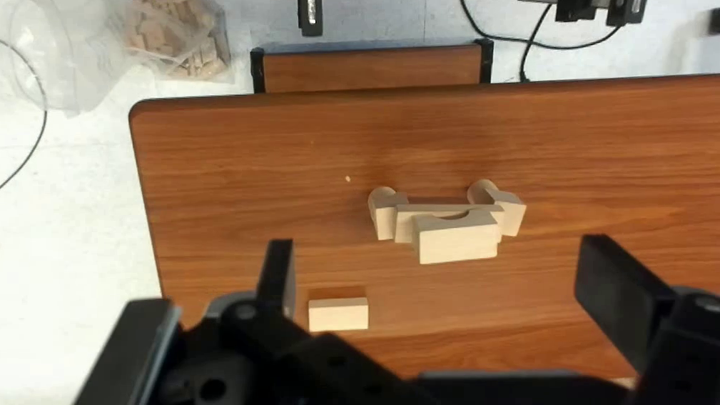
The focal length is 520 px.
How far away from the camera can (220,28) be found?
3.814ft

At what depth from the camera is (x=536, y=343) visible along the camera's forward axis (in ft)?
2.091

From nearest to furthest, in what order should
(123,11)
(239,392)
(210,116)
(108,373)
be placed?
(108,373)
(239,392)
(210,116)
(123,11)

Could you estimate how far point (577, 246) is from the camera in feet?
1.883

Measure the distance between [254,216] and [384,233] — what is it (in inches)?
5.45

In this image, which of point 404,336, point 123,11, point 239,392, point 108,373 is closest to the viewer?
point 108,373

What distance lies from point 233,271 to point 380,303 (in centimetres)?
16.5

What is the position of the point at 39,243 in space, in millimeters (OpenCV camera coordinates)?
(-834, 108, 1349)

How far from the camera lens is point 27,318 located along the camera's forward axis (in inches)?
56.92

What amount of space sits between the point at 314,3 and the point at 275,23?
814 mm

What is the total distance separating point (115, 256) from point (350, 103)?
113.7 centimetres

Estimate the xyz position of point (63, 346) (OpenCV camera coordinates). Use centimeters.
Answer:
(-85.6, 41.6, 149.8)

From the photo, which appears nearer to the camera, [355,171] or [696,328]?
[696,328]

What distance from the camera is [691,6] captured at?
4.053 ft

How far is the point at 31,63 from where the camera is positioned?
1025mm

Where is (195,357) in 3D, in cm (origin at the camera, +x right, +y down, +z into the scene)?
(-3.4, 3.2, 10.9)

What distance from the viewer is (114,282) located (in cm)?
141.8

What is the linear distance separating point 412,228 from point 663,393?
1.218 ft

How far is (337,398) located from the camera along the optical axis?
82mm

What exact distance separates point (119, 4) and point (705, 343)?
1216 millimetres

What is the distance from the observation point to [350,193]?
52.0 centimetres

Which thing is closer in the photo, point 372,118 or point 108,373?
point 108,373

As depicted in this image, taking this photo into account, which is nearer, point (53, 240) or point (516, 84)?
point (516, 84)
